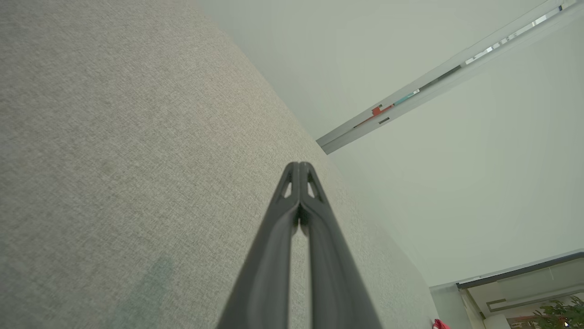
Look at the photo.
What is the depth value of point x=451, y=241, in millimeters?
Depth: 945 millimeters.
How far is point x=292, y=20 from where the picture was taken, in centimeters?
Maybe 62.1 centimeters.
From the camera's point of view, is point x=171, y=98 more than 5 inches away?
yes
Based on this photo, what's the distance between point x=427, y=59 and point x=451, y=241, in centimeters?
78.9 centimeters or so.
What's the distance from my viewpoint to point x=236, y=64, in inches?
Somewhere near 13.7 inches.
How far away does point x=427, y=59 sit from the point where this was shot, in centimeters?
It's about 61.1 centimeters away.
